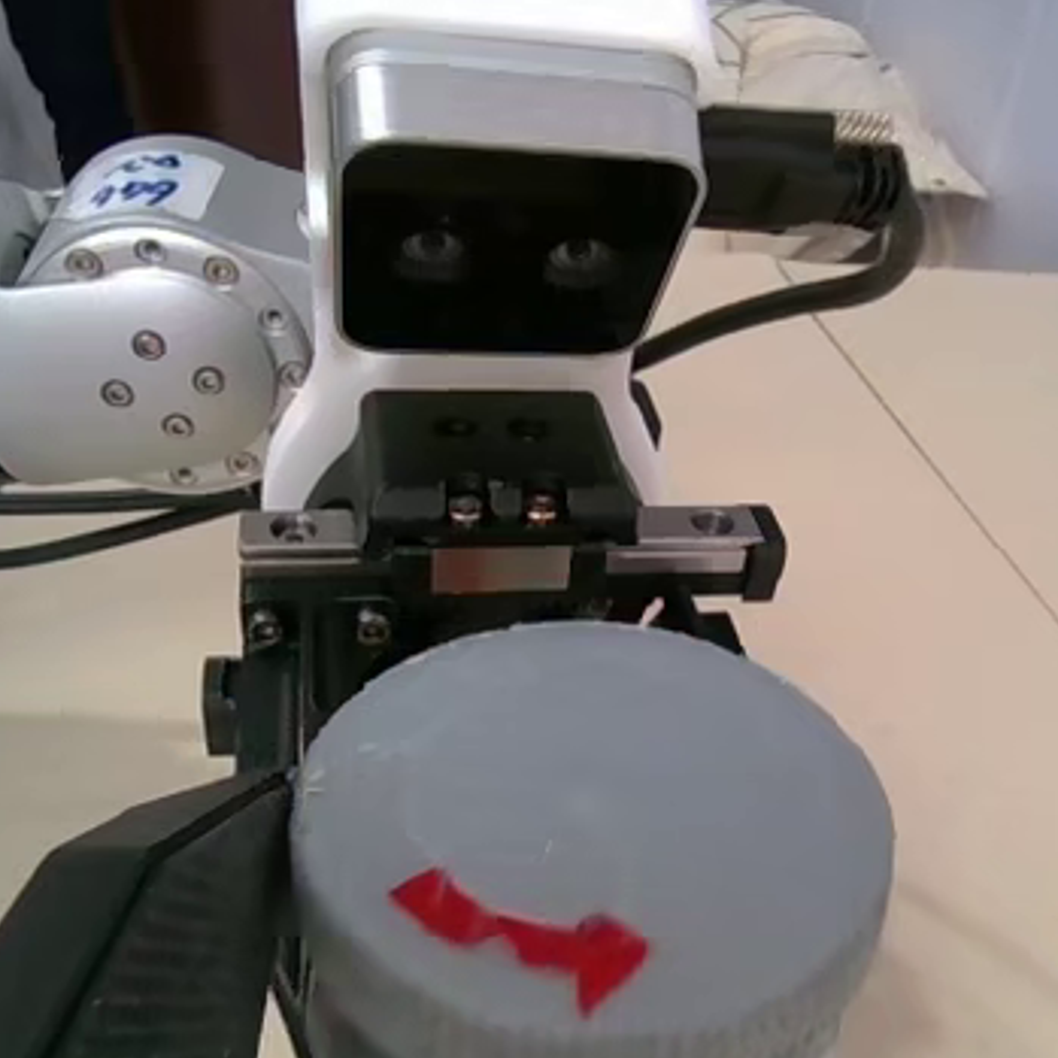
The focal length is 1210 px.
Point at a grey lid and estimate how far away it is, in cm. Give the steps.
Pixel: (577, 771)
Edges: (295, 868), (889, 868)
Size in pixels = 889 - 295 = 594 px
Physical size ≈ 4.6 cm
Depth = focal length × physical size / size in pixels = 1210 × 4.6 / 594 = 9.4 cm
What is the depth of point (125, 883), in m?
0.072
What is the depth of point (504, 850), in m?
0.093
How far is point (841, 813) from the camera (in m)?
0.099
